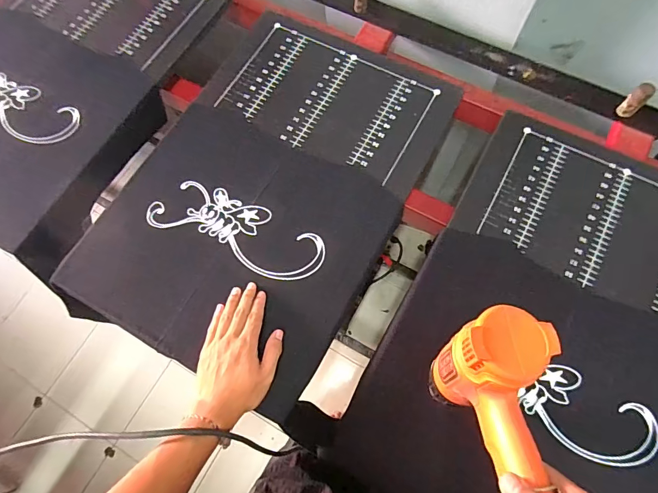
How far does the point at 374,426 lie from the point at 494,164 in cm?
43.4

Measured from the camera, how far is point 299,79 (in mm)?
694

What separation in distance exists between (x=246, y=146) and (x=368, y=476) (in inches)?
20.65

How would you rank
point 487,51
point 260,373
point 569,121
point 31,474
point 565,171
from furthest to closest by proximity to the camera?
point 31,474, point 569,121, point 487,51, point 565,171, point 260,373

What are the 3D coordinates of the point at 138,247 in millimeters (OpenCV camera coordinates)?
(-287, 2, 596)

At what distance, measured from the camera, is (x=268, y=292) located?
560mm

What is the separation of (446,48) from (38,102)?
740mm

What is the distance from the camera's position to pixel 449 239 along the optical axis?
0.582m

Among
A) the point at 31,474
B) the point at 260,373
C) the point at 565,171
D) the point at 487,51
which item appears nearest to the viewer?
the point at 260,373

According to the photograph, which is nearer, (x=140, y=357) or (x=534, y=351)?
(x=534, y=351)

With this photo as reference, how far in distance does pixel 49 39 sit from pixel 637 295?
1076mm

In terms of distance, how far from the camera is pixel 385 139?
0.646 meters

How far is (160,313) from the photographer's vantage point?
564 millimetres

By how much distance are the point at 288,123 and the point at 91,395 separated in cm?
129.2

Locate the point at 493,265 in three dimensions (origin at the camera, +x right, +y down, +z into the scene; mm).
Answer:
(240, 27, 576)

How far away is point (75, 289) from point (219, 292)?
21.6 cm

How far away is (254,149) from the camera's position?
649mm

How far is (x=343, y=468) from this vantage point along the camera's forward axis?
20.95 inches

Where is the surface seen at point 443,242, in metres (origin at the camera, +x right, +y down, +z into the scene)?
(0.167, -0.006, 0.581)

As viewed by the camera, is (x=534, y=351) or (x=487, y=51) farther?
(x=487, y=51)

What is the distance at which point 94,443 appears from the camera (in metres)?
1.354

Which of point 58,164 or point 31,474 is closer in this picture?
point 58,164

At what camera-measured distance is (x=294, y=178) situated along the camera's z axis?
623 millimetres
